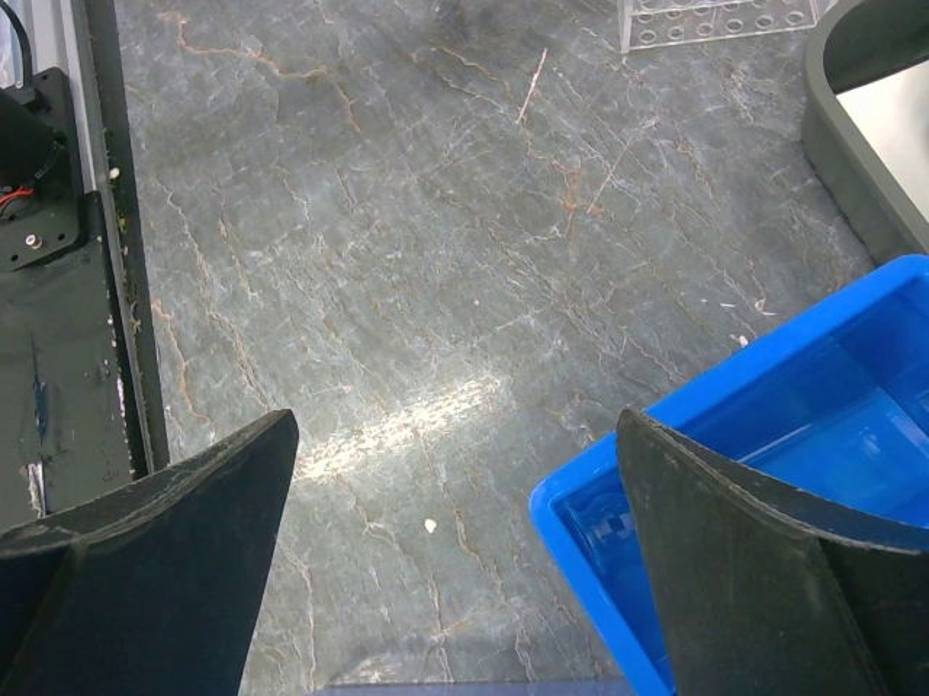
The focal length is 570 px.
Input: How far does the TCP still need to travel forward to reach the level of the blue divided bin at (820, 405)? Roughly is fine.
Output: Roughly 8 centimetres
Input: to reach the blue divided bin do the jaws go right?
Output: Yes
